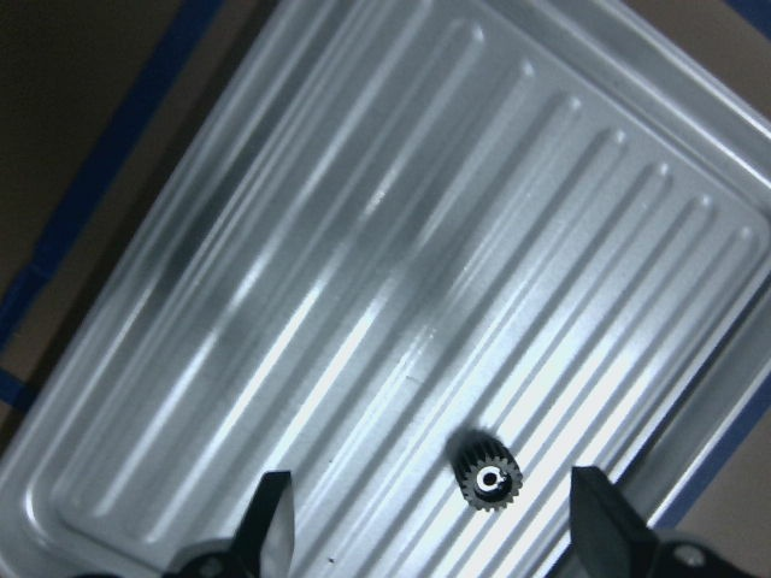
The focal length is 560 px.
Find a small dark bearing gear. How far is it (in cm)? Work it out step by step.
Position in the image: (488, 475)
Edge pixels: (467, 434), (503, 507)
Size in the image = sqrt((503 - 467)^2 + (507 - 434)^2) = 81 px
True size ≈ 2.7 cm
Distance from the camera = focal length * true size / size in the image = 560 * 2.7 / 81 = 18.7 cm
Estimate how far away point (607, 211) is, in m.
0.19
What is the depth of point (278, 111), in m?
0.17
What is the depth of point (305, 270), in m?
0.18
